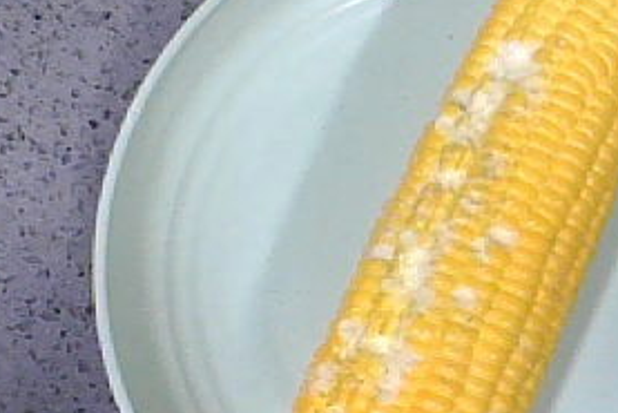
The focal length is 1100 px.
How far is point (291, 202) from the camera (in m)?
0.29
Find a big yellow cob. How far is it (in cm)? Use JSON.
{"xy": [445, 333], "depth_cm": 24.5}
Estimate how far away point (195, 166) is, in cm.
28.6
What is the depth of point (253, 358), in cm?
27.5
